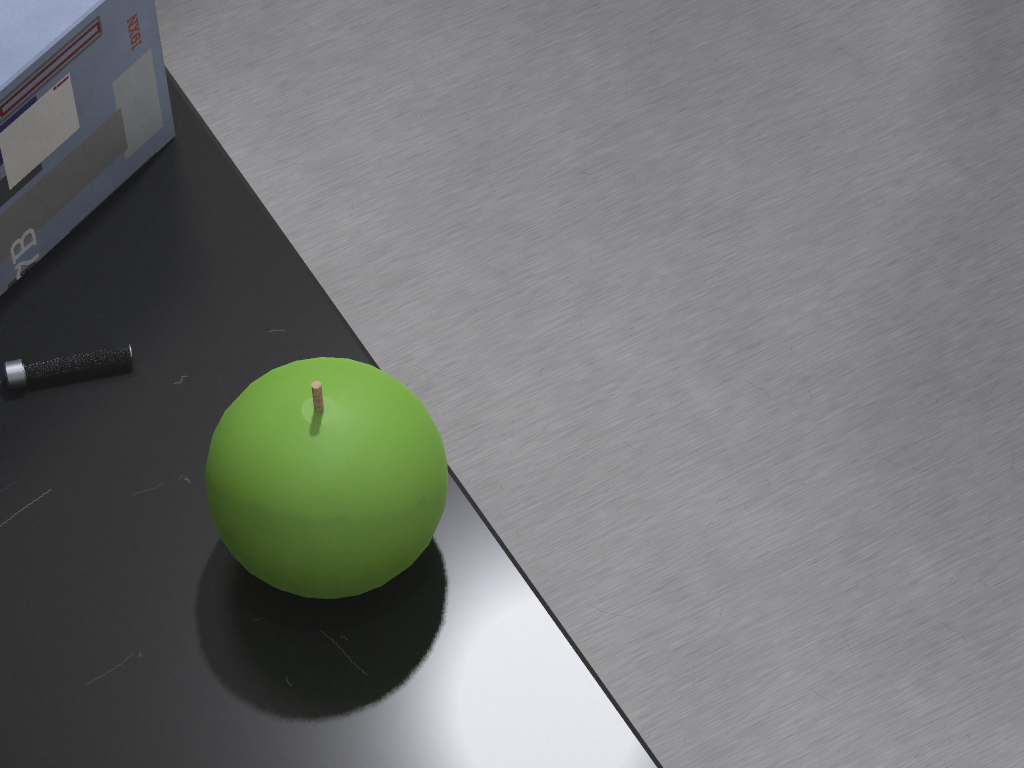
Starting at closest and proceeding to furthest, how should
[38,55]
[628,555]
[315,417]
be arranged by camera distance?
[315,417] < [38,55] < [628,555]

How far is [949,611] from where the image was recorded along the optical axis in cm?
181.5

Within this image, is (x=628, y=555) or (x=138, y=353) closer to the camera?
(x=138, y=353)

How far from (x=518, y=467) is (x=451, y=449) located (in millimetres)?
44

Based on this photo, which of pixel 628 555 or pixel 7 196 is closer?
pixel 7 196

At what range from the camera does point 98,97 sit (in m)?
0.869

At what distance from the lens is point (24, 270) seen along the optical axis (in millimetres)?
880

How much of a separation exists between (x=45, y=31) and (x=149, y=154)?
0.074m

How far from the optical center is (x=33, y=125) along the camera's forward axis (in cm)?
84.9

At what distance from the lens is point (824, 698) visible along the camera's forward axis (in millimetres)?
1780

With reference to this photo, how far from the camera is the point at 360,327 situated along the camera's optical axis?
195.7 cm

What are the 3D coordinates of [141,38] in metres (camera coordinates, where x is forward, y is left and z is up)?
(0.873, 0.105, 0.098)

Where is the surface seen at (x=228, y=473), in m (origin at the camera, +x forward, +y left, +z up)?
(0.779, 0.071, -0.023)

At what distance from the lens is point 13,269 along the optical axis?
875 millimetres

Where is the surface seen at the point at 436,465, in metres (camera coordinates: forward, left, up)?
(0.787, 0.019, -0.021)

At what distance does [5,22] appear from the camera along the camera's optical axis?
2.766 ft

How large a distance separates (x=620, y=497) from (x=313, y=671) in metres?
1.081

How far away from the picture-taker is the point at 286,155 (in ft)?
6.725

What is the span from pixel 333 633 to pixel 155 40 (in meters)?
0.187

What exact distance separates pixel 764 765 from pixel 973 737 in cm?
12.1

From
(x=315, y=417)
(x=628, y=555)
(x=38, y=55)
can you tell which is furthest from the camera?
(x=628, y=555)

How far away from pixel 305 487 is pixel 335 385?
0.030 metres
